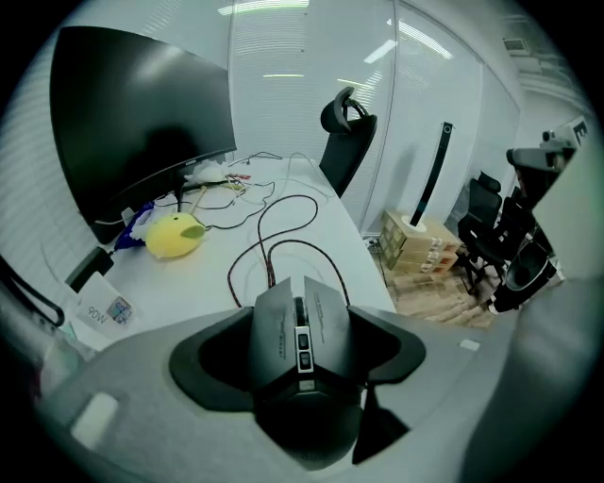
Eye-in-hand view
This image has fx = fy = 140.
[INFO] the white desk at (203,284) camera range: 16.8 centimetres
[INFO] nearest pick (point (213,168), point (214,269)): point (214,269)
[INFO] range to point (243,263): 20.3 centimetres
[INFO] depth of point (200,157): 35.5 centimetres
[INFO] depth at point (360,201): 124.3 centimetres
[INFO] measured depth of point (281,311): 9.6 centimetres
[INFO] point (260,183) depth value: 48.5 centimetres
